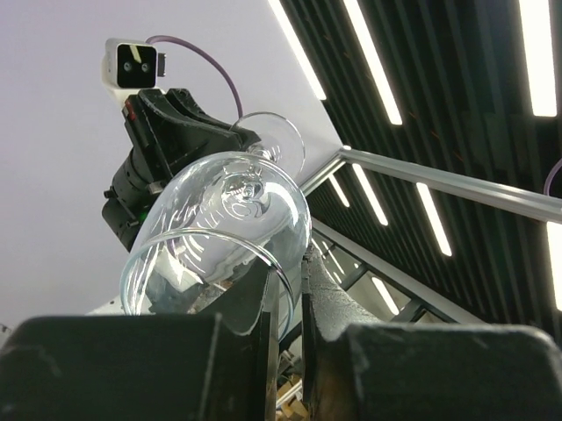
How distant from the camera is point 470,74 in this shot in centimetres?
181.1

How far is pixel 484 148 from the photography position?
2075mm

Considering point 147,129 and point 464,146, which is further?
point 464,146

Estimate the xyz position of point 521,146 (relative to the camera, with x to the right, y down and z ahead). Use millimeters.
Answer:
(1313, -363, 1891)

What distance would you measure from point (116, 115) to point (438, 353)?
816mm

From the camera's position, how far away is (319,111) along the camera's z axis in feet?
3.083

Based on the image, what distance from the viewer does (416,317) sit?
4147 millimetres

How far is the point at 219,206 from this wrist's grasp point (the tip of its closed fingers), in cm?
3.7

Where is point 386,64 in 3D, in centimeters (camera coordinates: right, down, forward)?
(67.4, -97.6, 226.9)

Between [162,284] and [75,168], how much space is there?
2.340 ft

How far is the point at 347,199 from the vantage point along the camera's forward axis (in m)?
4.438

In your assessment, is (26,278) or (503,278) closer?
(26,278)

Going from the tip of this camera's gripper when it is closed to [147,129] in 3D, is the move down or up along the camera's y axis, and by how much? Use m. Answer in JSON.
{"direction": "up", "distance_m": 0.094}

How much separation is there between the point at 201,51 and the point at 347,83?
2204 mm

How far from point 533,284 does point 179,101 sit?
3.068m

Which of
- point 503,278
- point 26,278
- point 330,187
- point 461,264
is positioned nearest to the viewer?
point 26,278

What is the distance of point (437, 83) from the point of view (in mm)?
2055

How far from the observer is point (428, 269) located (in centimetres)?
388.8

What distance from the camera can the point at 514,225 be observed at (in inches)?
92.60

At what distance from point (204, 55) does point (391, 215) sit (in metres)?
3.318

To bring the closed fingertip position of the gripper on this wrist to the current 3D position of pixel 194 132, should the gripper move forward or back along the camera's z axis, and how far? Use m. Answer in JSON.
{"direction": "forward", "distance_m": 0.153}

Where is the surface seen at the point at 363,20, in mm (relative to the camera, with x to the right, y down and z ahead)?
(488, -1186, 2118)

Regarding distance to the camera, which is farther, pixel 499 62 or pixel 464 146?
pixel 464 146

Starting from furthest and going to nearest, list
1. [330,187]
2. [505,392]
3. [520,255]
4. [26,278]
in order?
[330,187]
[520,255]
[26,278]
[505,392]

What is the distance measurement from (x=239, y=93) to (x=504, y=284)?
2985 millimetres

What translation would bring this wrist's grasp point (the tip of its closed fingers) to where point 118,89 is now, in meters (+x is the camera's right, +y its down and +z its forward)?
(-0.161, -0.136, 0.176)

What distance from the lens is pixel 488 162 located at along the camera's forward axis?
6.972 ft
